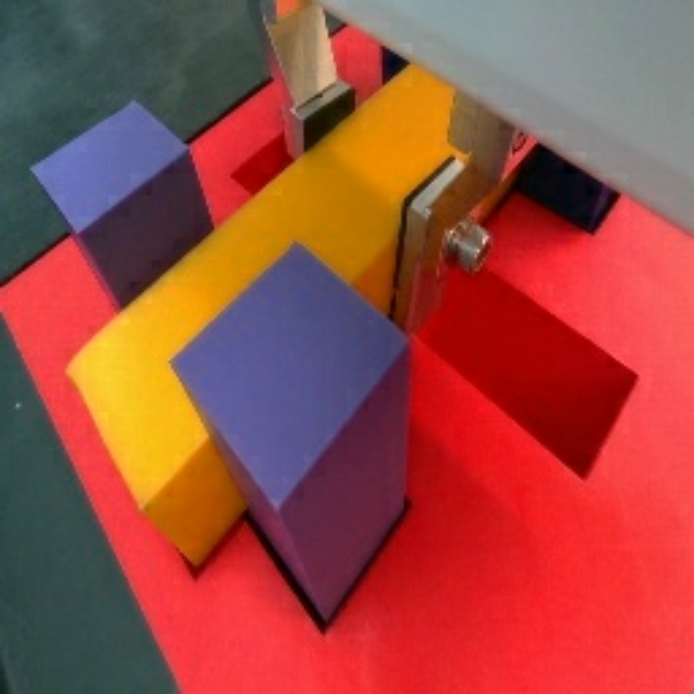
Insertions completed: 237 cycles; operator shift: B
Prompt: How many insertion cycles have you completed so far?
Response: 237 cycles

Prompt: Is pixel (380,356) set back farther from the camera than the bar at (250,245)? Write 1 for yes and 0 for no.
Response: 0

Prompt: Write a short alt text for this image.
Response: Robot gripper around a yellow block among purple blocks on a red board.

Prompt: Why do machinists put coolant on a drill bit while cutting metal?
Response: Coolant carries away heat and reduces friction, which helps the bit stay sharp longer.

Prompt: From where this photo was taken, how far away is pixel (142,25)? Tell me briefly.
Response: 28.5 cm, roughly.

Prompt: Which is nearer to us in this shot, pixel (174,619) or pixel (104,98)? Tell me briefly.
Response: Should be pixel (174,619).

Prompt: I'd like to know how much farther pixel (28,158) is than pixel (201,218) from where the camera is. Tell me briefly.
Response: Looks like 14.1 cm.

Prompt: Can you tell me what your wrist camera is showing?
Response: A gripper's two fingers are on either side of a long yellow block, with purple blocks standing nearby in a red board that has rectangular cutouts.

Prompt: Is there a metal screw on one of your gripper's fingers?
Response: Yes, a shiny metal screw sticks out from one finger.

